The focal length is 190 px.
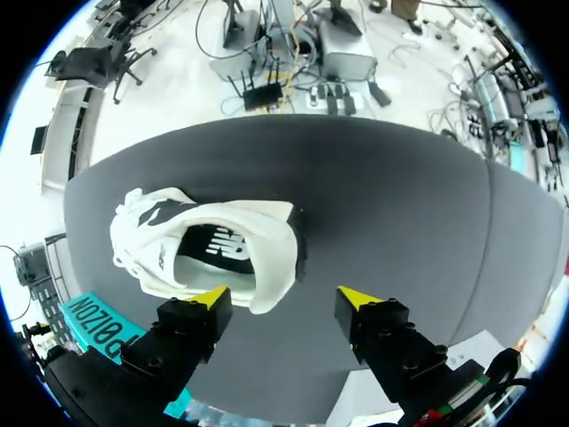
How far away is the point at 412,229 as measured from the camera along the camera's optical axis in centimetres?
19.1

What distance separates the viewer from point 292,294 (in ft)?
0.726

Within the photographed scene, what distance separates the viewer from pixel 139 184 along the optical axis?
233 mm

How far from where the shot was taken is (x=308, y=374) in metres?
0.240

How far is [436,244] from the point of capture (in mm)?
188

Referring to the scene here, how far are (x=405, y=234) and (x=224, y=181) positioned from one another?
0.748 ft

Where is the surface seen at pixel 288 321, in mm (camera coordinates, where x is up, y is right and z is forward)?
(-140, 5, 228)

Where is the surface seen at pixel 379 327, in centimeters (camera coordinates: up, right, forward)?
(-4.4, 3.8, 6.0)

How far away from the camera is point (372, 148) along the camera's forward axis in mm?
186

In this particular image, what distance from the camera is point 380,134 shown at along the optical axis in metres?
0.182

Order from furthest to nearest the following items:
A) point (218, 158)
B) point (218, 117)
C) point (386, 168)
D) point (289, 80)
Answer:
point (218, 117), point (289, 80), point (218, 158), point (386, 168)

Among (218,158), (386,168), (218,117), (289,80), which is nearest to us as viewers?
(386,168)

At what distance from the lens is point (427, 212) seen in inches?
7.31

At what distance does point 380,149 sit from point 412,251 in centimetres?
13.0

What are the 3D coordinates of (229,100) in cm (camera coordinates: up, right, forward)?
(63.4, -29.6, 83.3)

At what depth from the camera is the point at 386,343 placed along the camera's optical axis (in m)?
0.050

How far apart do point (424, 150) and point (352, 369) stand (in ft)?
1.152

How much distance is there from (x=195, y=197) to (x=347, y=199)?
0.605 feet

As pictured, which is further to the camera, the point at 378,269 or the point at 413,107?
the point at 413,107

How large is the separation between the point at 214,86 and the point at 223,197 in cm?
114.5

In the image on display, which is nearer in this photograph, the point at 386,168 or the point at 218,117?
the point at 386,168

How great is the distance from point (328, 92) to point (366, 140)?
747mm

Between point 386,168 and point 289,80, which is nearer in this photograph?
point 386,168
